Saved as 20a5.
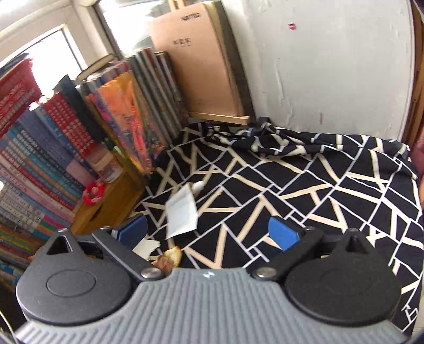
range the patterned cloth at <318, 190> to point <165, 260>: 28 centimetres
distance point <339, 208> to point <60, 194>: 51 centimetres
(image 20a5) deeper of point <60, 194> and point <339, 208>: point <60, 194>
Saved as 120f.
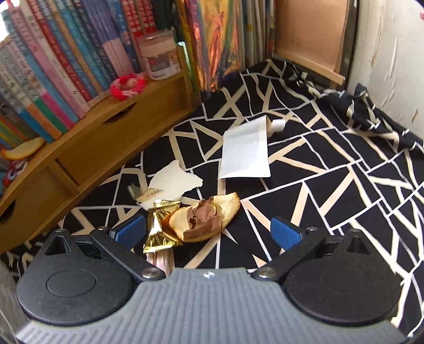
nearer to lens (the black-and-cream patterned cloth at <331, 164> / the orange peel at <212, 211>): the orange peel
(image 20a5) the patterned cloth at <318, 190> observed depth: 30 centimetres
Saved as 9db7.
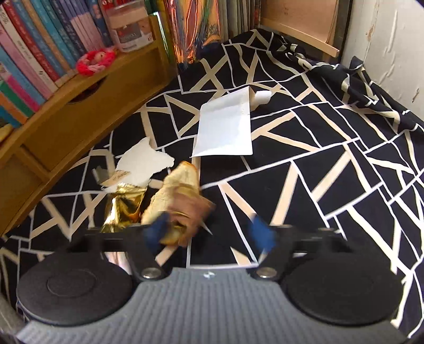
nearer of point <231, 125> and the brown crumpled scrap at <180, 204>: the brown crumpled scrap at <180, 204>
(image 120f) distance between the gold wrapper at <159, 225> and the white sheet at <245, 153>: 14 centimetres
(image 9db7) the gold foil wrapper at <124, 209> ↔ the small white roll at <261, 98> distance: 19 centimetres
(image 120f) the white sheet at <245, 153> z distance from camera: 25 centimetres
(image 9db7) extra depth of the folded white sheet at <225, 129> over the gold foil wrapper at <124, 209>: 6 centimetres
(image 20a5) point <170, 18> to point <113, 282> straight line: 43 centimetres
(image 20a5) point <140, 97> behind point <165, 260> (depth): 9 centimetres
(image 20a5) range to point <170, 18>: 31 centimetres
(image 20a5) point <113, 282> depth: 5 centimetres
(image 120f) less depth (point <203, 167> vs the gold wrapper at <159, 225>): the gold wrapper at <159, 225>
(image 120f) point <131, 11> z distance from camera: 20 centimetres
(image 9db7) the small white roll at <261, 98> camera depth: 22 centimetres
